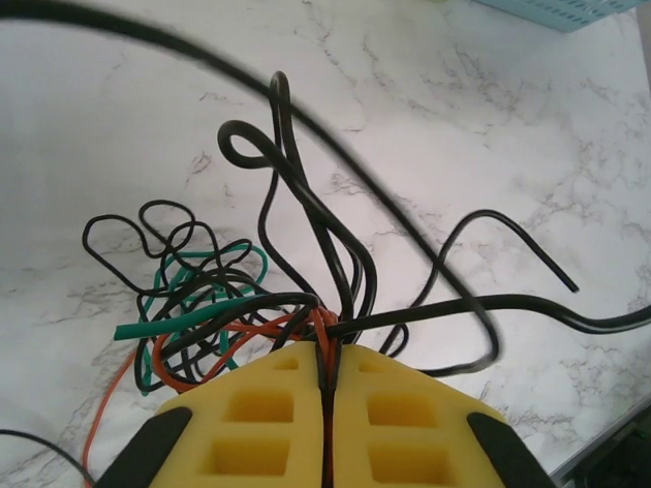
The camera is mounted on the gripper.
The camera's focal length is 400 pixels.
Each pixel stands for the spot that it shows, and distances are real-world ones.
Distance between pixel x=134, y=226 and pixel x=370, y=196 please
Approximately 14.6 cm.
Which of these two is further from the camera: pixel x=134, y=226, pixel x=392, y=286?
Pixel x=392, y=286.
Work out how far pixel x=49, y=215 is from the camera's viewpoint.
Approximately 17.3 cm.
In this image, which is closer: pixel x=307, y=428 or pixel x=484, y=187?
Pixel x=307, y=428.
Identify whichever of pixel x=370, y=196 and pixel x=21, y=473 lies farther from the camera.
Pixel x=370, y=196.
